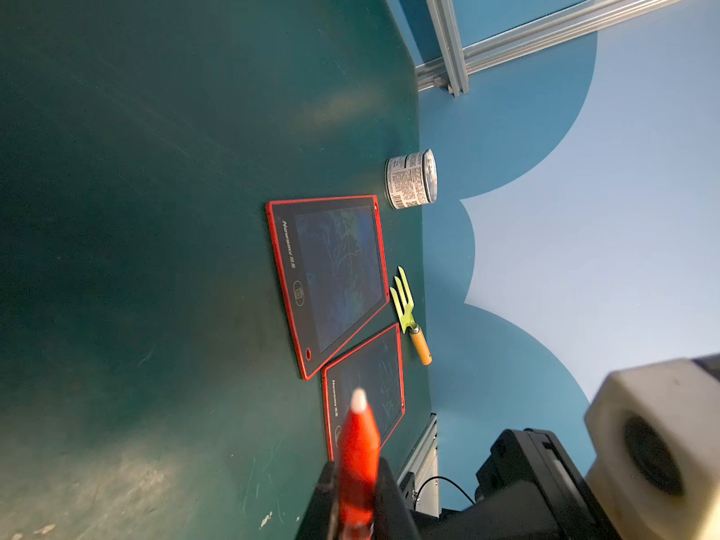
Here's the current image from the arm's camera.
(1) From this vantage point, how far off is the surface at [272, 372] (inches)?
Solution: 9
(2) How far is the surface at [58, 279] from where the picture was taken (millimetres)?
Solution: 120
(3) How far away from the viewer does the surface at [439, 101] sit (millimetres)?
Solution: 651
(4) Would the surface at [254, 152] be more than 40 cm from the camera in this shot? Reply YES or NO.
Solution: NO
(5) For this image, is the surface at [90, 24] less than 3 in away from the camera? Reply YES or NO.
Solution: NO
